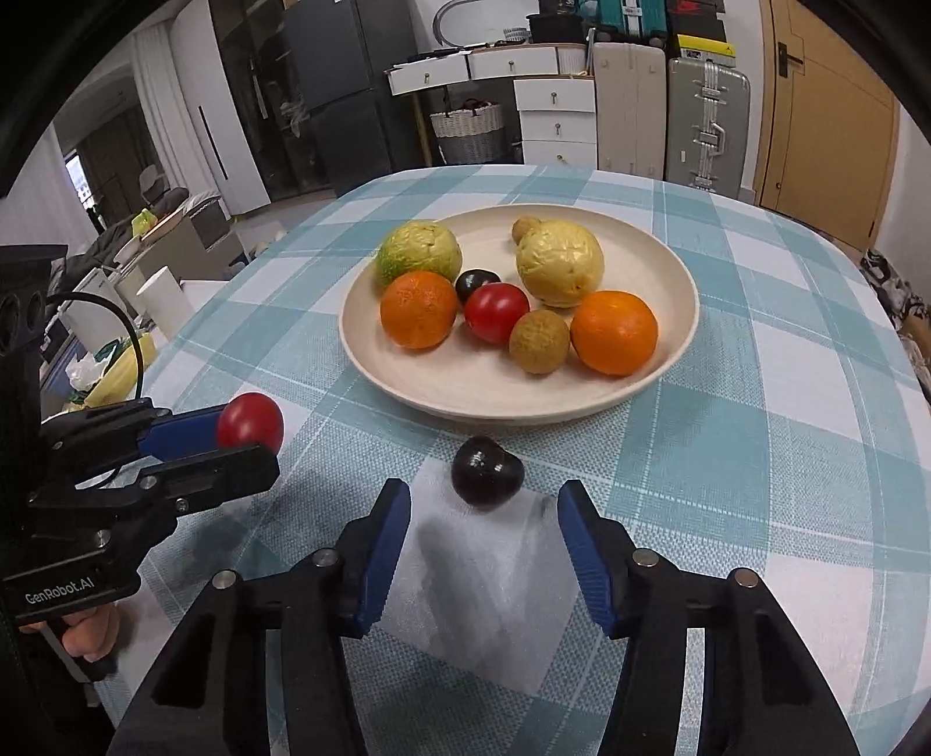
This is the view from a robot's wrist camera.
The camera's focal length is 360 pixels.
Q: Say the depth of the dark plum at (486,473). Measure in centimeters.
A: Close to 11.9 centimeters.
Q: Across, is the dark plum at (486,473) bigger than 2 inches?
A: No.
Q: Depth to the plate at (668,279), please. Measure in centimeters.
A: Depth: 17.7 centimeters.
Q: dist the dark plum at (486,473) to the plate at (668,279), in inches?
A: It comes to 6.0 inches.
